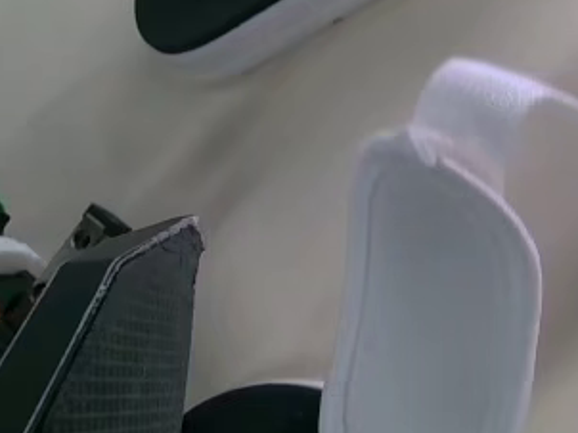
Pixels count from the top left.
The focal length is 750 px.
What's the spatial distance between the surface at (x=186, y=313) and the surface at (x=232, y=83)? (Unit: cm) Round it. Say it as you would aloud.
Twenty-three centimetres.
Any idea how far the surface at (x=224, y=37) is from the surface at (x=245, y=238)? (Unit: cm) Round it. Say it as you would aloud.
Eight centimetres.
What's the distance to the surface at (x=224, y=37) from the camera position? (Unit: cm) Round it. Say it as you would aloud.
Thirty-one centimetres.
